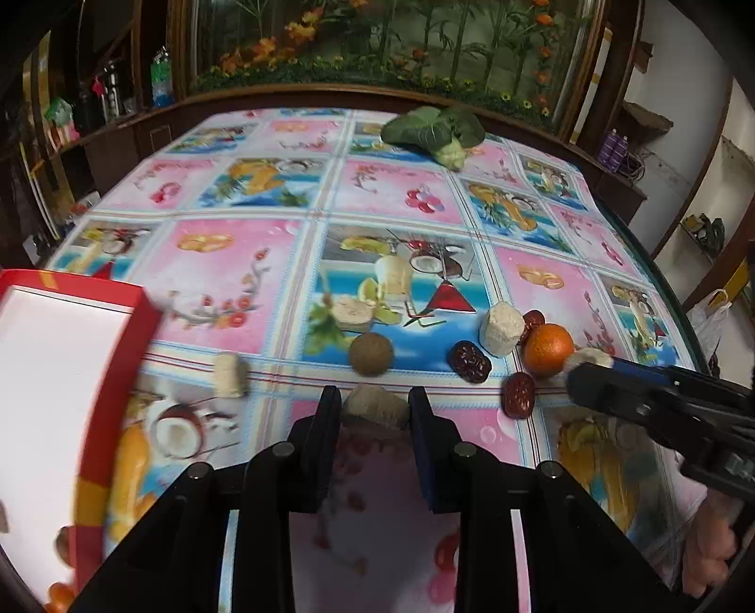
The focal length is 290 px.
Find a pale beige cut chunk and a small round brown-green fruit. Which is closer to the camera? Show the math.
Pale beige cut chunk: pixel (376, 409), depth: about 10.9 cm
Small round brown-green fruit: pixel (371, 354), depth: about 14.9 cm
Comparison: 10.9 < 14.9
Closer to the camera: pale beige cut chunk
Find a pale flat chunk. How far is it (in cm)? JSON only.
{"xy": [352, 313], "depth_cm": 16.2}
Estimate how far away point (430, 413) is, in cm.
10.1
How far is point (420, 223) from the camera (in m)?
0.248
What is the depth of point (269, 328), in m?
0.165
